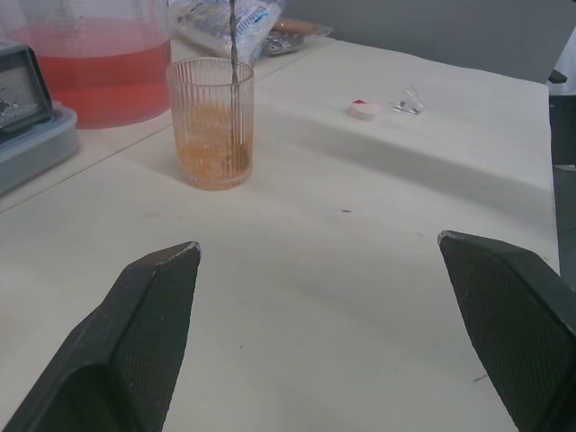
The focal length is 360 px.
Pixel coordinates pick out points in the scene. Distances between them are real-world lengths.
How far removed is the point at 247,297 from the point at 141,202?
5.28 inches

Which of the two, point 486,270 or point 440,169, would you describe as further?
point 440,169

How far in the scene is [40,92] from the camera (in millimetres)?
311

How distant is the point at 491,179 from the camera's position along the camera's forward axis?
35.2 cm

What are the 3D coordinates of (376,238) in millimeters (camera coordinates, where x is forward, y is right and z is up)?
(276, 70, -18)

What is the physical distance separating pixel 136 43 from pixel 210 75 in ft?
0.37

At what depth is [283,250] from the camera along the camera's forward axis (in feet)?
0.86

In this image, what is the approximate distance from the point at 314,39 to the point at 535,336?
0.74 m

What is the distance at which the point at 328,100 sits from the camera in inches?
19.06

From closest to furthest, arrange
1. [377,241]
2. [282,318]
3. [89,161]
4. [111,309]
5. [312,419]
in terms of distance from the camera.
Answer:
[111,309] < [312,419] < [282,318] < [377,241] < [89,161]

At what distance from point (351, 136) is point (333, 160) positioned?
6.0 cm

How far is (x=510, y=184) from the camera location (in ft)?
1.14

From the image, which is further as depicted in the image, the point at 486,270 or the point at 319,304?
the point at 319,304

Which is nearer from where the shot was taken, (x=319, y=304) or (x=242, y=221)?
(x=319, y=304)

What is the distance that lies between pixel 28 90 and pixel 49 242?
0.481ft

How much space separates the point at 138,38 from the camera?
0.36m

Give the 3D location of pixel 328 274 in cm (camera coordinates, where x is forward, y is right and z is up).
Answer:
(24.4, 2.9, -4.1)

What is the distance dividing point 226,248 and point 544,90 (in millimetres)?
603

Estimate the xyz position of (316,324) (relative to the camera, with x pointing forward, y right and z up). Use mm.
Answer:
(213, 18, -65)

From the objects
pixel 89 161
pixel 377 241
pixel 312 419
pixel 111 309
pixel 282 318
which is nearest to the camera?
pixel 111 309

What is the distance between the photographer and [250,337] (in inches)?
8.03

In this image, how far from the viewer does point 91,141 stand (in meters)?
0.36

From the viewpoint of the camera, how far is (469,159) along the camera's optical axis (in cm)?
38.1
